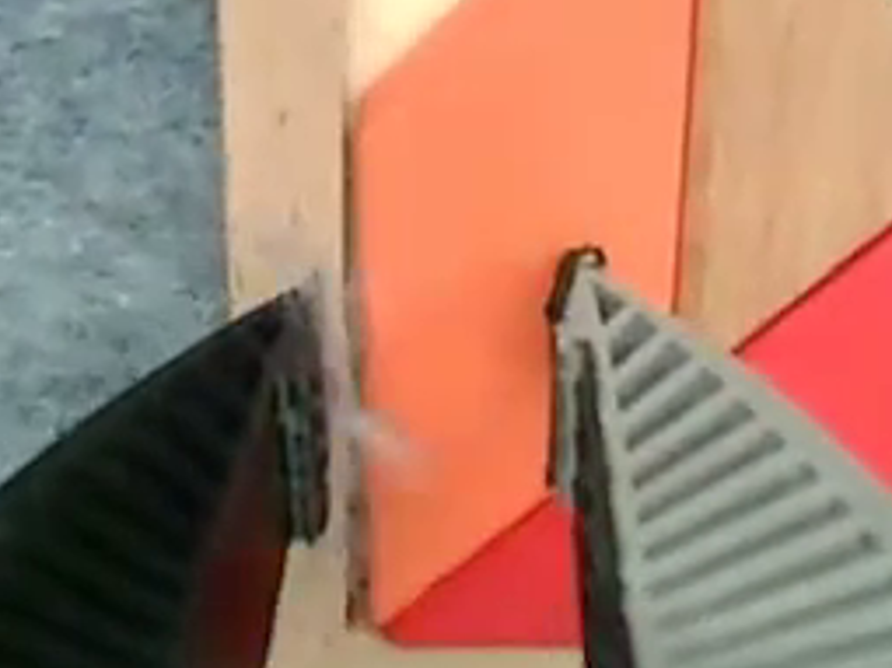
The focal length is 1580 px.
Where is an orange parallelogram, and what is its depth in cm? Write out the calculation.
Position in the image: (522, 138)
Opposite edges: (356, 203), (677, 224)
Size in the image = √((677 − 356)² + (224 − 203)²) = 322 px
True size ≈ 2.6 cm
Depth = focal length × true size / size in the image = 1580 × 2.6 / 322 = 12.8 cm
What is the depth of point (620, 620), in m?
0.092
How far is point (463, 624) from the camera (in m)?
0.141
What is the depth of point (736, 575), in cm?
9.3
